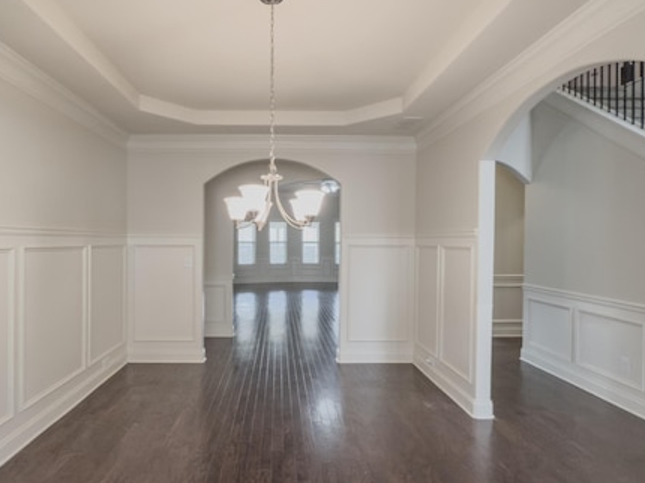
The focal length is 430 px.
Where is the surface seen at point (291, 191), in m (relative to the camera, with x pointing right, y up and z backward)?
(-0.93, 1.42, -12.06)

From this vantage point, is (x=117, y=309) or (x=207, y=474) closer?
(x=207, y=474)

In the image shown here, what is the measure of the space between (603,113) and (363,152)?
2.31 metres

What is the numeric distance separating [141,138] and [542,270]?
490 centimetres

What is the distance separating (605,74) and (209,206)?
18.9 feet

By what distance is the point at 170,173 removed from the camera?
4951mm

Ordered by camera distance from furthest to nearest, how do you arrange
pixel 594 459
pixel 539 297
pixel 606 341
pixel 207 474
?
pixel 539 297 → pixel 606 341 → pixel 594 459 → pixel 207 474

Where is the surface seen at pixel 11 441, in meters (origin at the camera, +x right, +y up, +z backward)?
(-2.11, -1.35, -2.67)

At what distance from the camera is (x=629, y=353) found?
4.04 meters

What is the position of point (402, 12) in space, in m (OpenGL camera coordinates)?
(0.47, 1.40, -2.68)

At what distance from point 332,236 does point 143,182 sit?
10019 mm

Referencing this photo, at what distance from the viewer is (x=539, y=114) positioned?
16.6 feet

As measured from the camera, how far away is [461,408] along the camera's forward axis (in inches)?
152

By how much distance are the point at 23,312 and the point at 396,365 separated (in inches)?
153

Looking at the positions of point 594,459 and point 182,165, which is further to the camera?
point 182,165

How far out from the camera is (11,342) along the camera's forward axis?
2.67m

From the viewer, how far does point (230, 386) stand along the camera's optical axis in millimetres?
4226

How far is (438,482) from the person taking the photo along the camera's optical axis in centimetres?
267

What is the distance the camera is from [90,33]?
108 inches

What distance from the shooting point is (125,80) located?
11.6 feet

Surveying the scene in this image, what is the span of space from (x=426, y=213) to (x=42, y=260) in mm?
3799

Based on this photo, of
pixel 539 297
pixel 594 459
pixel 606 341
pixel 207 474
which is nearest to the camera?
pixel 207 474
